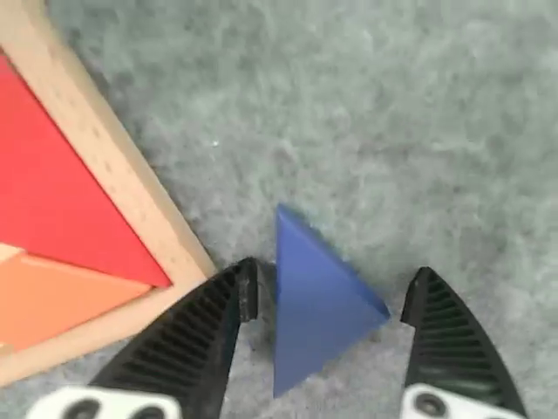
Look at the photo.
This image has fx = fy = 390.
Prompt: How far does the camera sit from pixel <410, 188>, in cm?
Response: 11.6 centimeters

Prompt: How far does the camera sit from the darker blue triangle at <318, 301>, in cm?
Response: 12.1 centimeters

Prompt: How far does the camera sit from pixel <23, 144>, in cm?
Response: 10.1 centimeters

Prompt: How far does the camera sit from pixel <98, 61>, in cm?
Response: 9.9 centimeters

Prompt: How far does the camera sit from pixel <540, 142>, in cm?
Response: 11.2 centimeters

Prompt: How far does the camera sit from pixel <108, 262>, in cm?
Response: 11.6 centimeters

